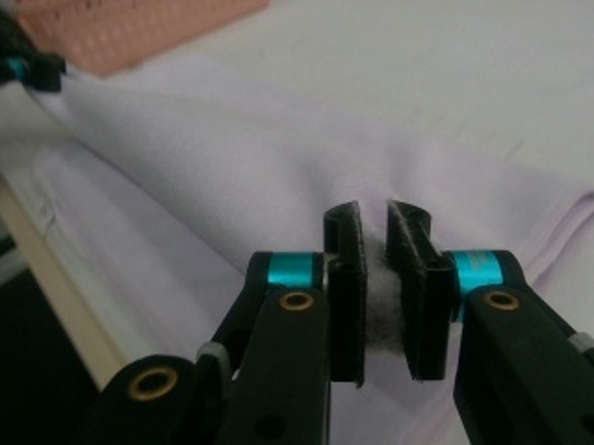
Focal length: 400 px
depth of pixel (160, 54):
18.1 inches
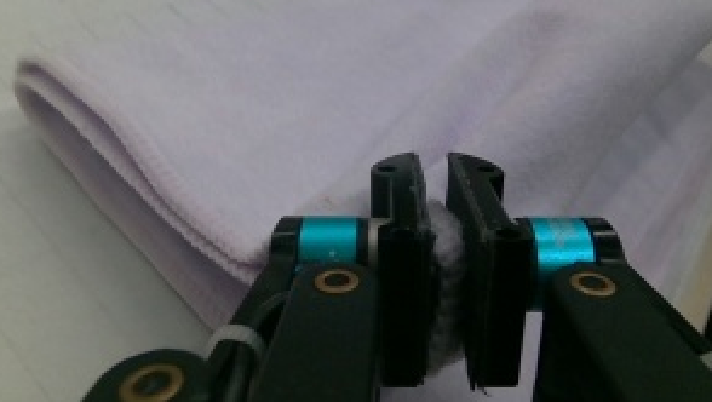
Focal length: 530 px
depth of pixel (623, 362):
2.2 inches
